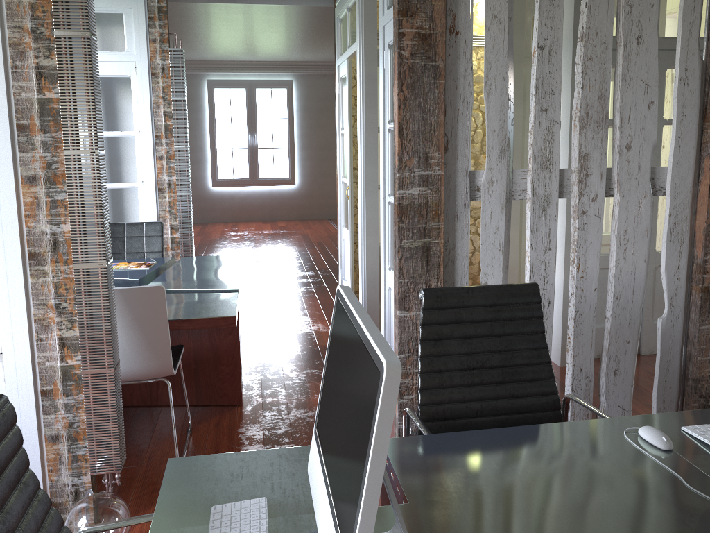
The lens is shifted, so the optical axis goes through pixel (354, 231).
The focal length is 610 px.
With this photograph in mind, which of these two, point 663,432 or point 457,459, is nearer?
point 457,459

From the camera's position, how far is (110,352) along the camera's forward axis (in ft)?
7.34

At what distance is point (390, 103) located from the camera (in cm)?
361

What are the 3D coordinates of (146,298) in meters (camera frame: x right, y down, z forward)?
(-0.89, 0.28, 2.61)

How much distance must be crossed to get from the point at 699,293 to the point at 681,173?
1.65ft

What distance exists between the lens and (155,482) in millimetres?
2771

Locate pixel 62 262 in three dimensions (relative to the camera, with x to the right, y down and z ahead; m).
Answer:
(-1.05, 0.11, 2.19)

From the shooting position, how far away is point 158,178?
17.1 feet

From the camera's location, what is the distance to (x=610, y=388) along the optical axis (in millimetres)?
2580

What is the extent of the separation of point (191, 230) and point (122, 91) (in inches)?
54.2

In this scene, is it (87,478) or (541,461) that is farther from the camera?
(87,478)

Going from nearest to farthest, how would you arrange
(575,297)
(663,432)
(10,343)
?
(663,432), (10,343), (575,297)

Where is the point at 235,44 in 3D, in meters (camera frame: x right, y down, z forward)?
(-1.83, -2.87, 9.37)

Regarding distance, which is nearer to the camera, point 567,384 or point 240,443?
point 567,384

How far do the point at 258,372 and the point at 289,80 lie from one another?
8.38 meters

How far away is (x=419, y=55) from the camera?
221 cm

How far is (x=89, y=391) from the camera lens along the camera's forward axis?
2248 millimetres

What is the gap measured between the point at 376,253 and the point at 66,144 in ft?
9.24

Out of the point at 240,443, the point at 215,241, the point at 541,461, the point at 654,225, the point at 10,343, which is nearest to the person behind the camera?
the point at 541,461

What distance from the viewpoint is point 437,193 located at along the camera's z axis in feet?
7.51

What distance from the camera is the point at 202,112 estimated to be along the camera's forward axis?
11.5 meters

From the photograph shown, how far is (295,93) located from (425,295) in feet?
33.4

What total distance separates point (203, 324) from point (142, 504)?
0.83 meters
